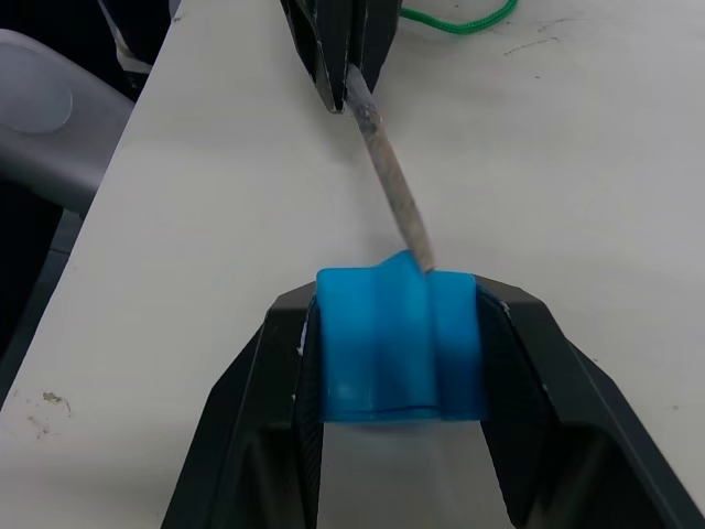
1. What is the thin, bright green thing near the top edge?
A piece of cord.
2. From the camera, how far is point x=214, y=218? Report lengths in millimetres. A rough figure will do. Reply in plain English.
Point x=214, y=218 appears at a camera distance of 110 millimeters.
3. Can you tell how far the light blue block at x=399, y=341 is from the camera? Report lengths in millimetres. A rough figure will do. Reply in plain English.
The estimated depth of the light blue block at x=399, y=341 from the camera is 76 millimeters.
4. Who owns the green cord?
Can't tell from the photo.
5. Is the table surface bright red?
No, it's whitish.
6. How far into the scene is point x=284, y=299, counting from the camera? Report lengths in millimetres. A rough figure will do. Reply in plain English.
Point x=284, y=299 has a depth from the camera of 83 millimeters.
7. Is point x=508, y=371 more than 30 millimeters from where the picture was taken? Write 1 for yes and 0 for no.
1
